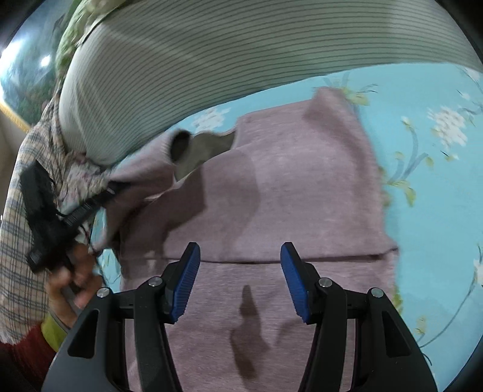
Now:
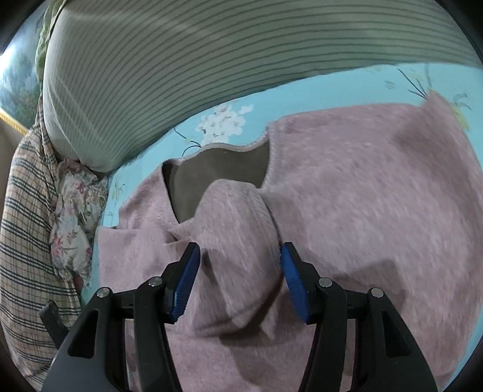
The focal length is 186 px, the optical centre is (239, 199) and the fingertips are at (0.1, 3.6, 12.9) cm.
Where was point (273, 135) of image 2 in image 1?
[239, 124]
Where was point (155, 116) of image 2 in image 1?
[160, 116]
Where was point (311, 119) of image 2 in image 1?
[261, 113]
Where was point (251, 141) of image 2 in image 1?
[228, 129]
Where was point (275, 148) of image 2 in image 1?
[239, 132]
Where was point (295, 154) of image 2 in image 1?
[250, 134]
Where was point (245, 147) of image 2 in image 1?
[224, 133]
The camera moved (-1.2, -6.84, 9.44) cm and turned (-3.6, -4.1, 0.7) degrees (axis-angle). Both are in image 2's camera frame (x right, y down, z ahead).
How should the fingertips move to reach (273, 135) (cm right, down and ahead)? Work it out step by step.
Same point in image 1: (239, 124)
Lens distortion: too large to triangulate
Depth ≈ 15.1 cm
Right of the camera ≈ 2.9 cm
Down from the camera ≈ -5.5 cm
Offset = (right, down, depth) - fingertips = (2.9, -5.5, 15.1) - (0.1, 3.6, 12.9) = (2.8, -9.1, 2.2) cm
Would the fingertips close on that exact spot? no
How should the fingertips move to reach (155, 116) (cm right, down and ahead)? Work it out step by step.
Same point in image 1: (160, 116)
Lens distortion: too large to triangulate
Depth ≈ 24.6 cm
Right of the camera ≈ -13.0 cm
Down from the camera ≈ -12.7 cm
Offset = (right, down, depth) - fingertips = (-13.0, -12.7, 24.6) - (0.1, 3.6, 12.9) = (-13.1, -16.3, 11.7) cm
Would the fingertips close on that exact spot? no
